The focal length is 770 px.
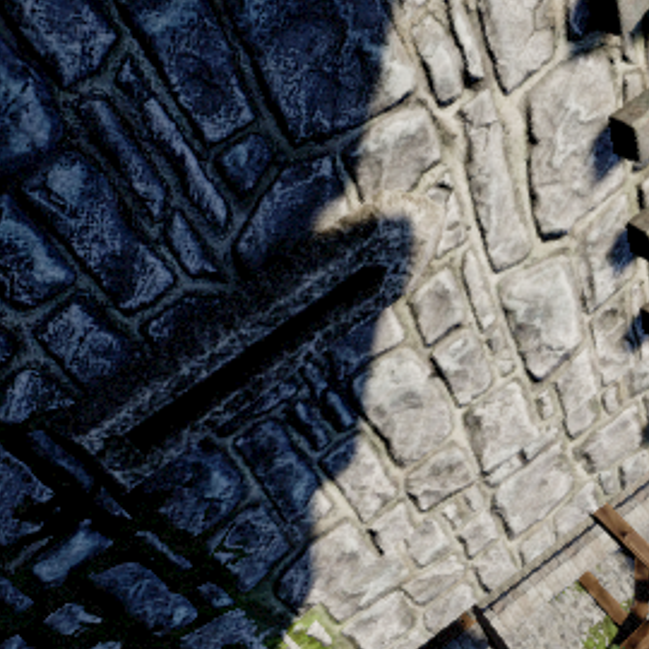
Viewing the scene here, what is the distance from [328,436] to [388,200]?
1.83 m

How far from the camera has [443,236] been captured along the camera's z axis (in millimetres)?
4916

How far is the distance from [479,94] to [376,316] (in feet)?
5.00

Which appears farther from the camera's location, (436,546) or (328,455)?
(436,546)

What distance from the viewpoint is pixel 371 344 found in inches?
204

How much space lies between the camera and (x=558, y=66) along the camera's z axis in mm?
4548

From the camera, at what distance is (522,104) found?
15.1 feet

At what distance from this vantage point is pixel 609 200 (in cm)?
551

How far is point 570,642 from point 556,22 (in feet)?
133

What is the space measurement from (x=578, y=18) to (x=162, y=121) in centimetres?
255

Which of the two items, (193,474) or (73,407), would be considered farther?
(193,474)

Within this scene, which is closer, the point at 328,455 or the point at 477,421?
the point at 328,455

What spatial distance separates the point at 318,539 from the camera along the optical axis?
615 centimetres

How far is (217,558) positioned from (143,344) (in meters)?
2.09

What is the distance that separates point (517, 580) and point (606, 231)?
45.9ft

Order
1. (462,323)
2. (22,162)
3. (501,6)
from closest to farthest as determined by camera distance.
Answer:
(22,162)
(501,6)
(462,323)

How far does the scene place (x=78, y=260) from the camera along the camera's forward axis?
147 inches

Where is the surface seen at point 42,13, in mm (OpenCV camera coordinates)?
(-1180, -1301, 2953)

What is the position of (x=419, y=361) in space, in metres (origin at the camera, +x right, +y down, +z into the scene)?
(0.63, 0.21, 5.52)

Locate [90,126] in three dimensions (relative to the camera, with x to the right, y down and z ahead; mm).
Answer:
(-1078, -915, 3351)

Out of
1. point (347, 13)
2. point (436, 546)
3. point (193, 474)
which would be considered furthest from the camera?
point (436, 546)

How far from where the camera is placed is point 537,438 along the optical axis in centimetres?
686

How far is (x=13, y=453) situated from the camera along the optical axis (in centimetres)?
425
